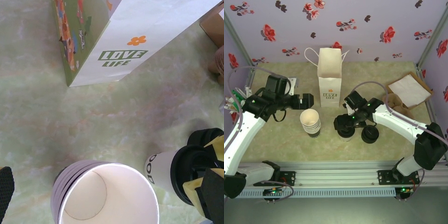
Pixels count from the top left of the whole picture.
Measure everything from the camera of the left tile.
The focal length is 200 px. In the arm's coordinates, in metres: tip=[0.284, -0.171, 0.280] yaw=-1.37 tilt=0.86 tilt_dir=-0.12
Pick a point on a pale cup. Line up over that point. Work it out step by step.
Pale cup: at (161, 168)
Spot straight below the gripper: (53, 162)
Gap right in the picture ≈ 0.171 m
Gap up in the picture ≈ -0.006 m
Picture right, in the arm's axes = (cos(yaw), sin(yaw)) = (cos(-1.37), sin(-1.37)) = (0.199, -0.980)
Picture up, in the arm's axes = (-sin(yaw), cos(yaw)) = (0.980, 0.199)
Move = gap right × picture right + gap up × picture up = 0.171 × (0.199, -0.980) + (-0.006) × (0.980, 0.199) = (0.028, -0.169) m
Goal = tip + move = (0.284, -0.171) + (0.028, -0.169) = (0.312, -0.340) m
Distance to move = √(0.028² + (-0.169)²) = 0.171 m
Already lined up (within 0.02 m)? 0.171 ≥ 0.02, so no
